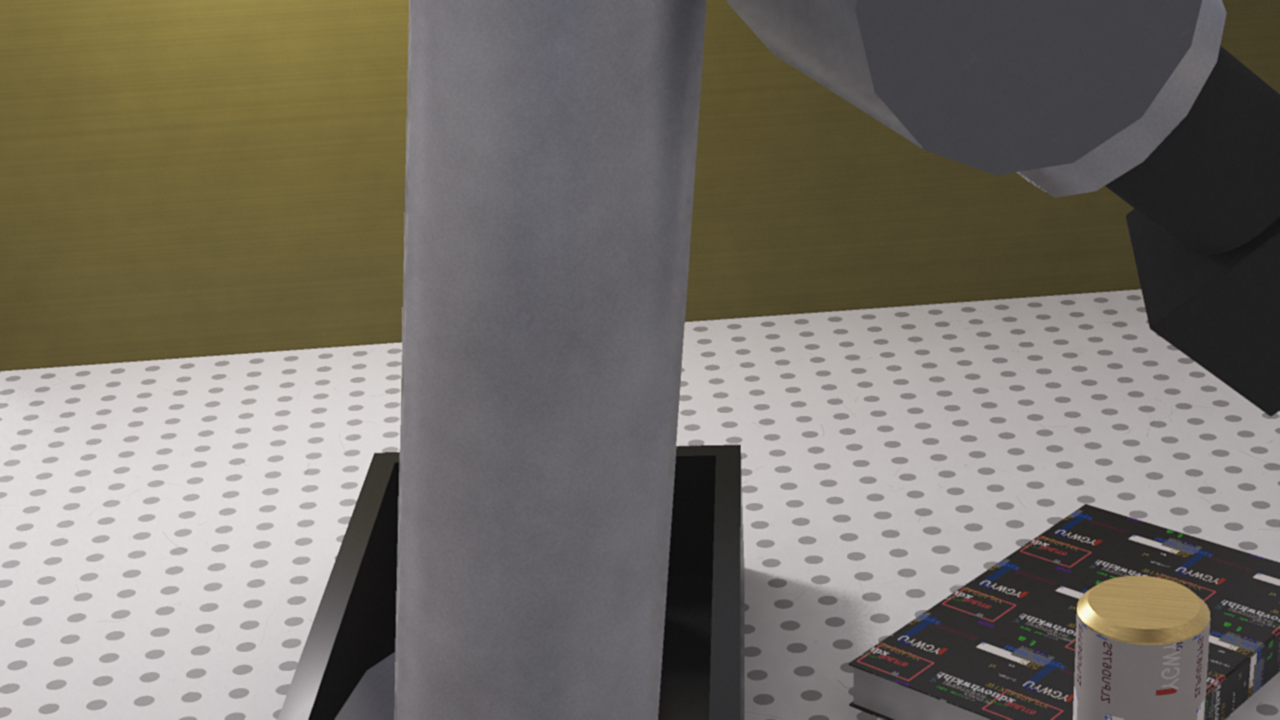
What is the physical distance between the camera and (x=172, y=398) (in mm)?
1500

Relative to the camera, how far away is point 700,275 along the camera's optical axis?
1576 mm

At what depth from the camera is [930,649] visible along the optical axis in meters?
1.102

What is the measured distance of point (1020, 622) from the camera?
3.684 feet

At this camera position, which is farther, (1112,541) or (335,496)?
(335,496)

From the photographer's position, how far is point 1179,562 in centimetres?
117.4

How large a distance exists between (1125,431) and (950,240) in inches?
9.78

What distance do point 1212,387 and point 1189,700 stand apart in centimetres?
56.9

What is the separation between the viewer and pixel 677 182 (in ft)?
1.875

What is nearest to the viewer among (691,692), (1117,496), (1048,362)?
(691,692)

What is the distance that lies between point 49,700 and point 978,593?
1.566 feet

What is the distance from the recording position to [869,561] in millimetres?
1241

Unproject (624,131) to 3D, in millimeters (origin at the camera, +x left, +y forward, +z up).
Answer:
(4, 552, 56)

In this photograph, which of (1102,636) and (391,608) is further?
(391,608)

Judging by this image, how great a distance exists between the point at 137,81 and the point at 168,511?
318mm

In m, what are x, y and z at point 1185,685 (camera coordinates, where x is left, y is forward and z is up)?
(-0.219, 0.900, -0.131)

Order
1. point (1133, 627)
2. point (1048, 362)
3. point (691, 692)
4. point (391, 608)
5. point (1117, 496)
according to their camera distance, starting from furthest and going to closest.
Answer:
1. point (1048, 362)
2. point (1117, 496)
3. point (391, 608)
4. point (691, 692)
5. point (1133, 627)

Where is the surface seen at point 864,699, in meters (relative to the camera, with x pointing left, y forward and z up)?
(-0.110, 1.096, -0.166)

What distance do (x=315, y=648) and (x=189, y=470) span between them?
1.293 feet

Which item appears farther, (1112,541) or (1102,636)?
(1112,541)

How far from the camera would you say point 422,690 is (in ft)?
2.018

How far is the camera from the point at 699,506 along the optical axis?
3.980 ft

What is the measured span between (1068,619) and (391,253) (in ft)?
2.003
